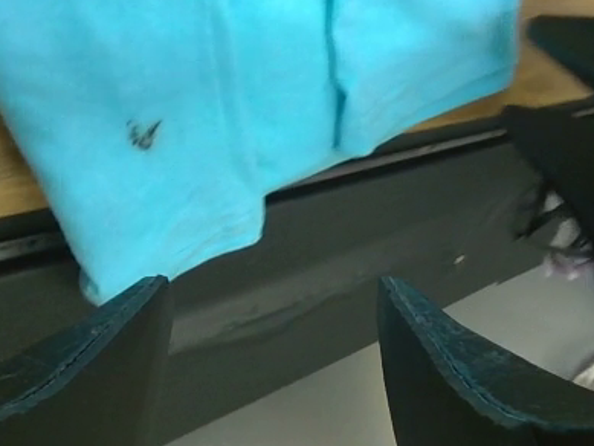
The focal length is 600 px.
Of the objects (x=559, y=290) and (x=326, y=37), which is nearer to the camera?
(x=326, y=37)

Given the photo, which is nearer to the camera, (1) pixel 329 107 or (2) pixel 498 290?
(1) pixel 329 107

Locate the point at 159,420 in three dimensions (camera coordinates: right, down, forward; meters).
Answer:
(-0.066, 0.095, 0.286)

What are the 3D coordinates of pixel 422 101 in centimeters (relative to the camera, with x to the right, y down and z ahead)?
(5.8, -5.7, 27.9)

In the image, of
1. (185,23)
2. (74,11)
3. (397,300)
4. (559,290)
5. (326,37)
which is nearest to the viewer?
(397,300)

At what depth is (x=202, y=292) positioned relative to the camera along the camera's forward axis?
26.2 cm

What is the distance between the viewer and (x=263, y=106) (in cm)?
22.4

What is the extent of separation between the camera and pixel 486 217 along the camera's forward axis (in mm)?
392

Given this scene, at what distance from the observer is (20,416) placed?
7.0 centimetres

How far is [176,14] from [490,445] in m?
0.163

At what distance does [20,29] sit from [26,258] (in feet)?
0.260

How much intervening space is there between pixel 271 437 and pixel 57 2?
28.0cm

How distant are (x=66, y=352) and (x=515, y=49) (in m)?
0.277

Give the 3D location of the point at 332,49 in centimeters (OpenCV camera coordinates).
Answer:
(1.4, -6.8, 23.3)

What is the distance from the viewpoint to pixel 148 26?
0.606ft

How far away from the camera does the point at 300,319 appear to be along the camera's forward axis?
12.51 inches

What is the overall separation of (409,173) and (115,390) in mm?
237

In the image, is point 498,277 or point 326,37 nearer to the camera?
point 326,37

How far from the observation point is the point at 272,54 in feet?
0.712

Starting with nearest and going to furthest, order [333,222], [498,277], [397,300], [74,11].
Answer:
[397,300]
[74,11]
[333,222]
[498,277]

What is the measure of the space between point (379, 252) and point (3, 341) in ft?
0.644

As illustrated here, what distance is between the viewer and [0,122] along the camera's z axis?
0.173 metres

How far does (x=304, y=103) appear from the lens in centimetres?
23.7
